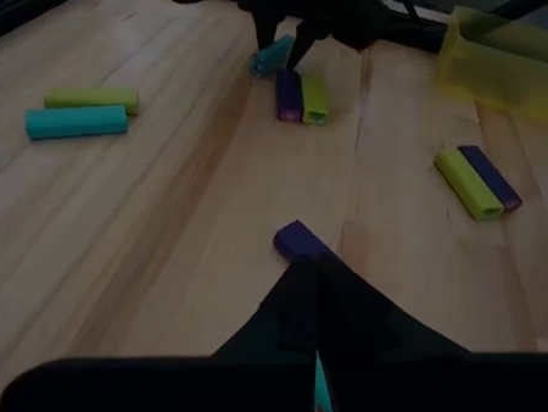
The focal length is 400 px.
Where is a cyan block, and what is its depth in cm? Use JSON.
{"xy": [76, 124], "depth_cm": 31.6}
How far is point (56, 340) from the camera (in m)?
0.21
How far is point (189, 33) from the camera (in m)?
0.48
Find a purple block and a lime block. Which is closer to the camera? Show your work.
Purple block: pixel (305, 239), depth ≈ 27.0 cm
Lime block: pixel (90, 99), depth ≈ 33.8 cm
Compare the depths: 27.0 < 33.8
Closer to the camera: purple block
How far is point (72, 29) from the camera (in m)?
0.44
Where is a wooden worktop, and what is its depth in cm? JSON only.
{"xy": [130, 224], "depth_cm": 27.0}
